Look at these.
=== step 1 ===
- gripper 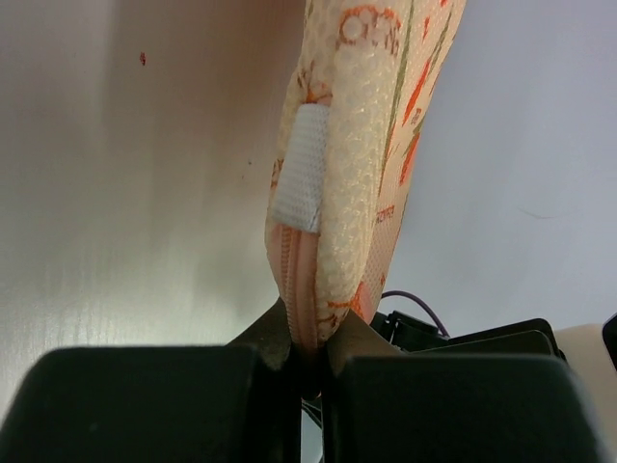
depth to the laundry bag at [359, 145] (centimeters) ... 7.4
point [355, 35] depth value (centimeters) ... 7.0
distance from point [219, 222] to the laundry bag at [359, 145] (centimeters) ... 13.1
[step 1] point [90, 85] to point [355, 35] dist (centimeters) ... 8.1
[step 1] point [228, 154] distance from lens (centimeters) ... 18.0
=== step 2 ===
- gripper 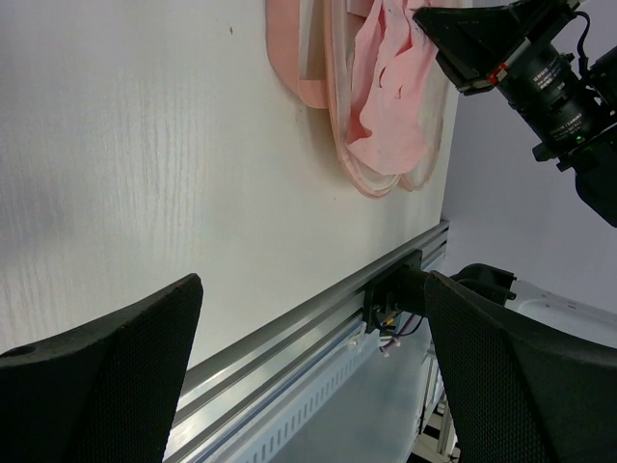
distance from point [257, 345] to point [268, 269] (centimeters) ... 6.3
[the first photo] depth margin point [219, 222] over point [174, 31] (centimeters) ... 6.3
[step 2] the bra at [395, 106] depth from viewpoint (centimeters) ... 35.1
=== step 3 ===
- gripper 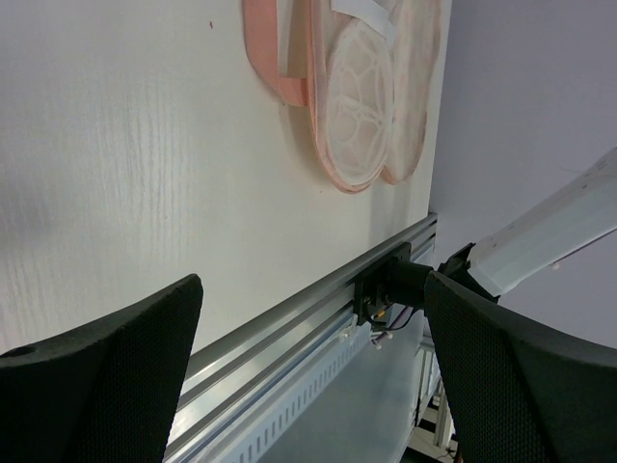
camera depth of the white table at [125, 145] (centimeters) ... 18.7
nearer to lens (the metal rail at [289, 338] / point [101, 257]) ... point [101, 257]
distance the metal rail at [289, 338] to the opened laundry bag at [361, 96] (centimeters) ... 24.0
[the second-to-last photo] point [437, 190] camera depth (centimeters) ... 67.4
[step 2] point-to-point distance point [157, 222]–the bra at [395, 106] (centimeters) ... 24.6
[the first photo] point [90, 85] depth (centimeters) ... 10.8
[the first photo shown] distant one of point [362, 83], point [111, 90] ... point [111, 90]
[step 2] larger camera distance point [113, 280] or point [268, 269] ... point [268, 269]
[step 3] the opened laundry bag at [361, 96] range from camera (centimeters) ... 36.0
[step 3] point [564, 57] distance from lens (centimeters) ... 63.0
